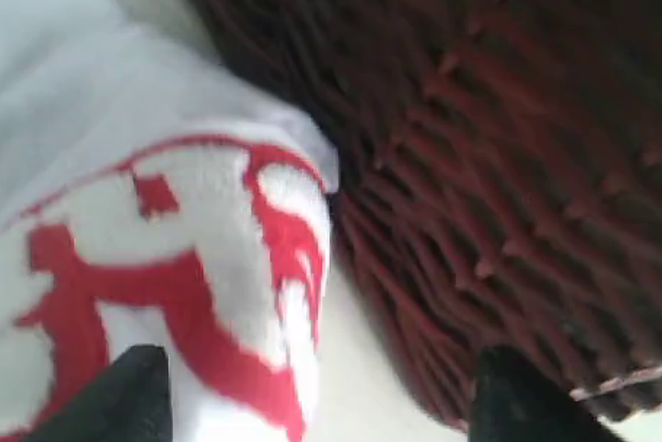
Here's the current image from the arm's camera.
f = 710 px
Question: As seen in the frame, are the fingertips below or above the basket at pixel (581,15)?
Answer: below

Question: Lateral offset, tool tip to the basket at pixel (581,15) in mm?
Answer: 46 mm right

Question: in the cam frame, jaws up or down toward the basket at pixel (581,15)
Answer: up

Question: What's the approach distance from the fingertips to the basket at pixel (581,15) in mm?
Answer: roughly 26 mm

